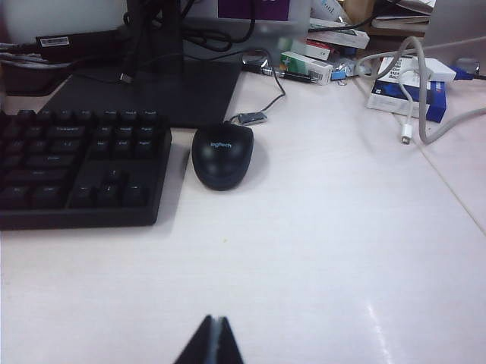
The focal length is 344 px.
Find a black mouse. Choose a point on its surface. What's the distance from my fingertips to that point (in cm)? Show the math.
Where the fingertips would meet: pixel (215, 321), depth ≈ 9.5 cm
Black mouse: pixel (223, 153), depth ≈ 32.5 cm
Forward = object depth - fingertip depth = 32.5 - 9.5 = 23.0 cm
Right of the fingertips ≈ -1.5 cm
Down from the fingertips ≈ -6.6 cm
Straight-line distance = √(forward² + right² + down²) = √(23.0² + (-1.5)² + (-6.6)²) = 24.0 cm
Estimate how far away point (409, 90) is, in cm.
48.3
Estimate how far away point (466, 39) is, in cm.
58.3
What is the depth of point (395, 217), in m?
0.309
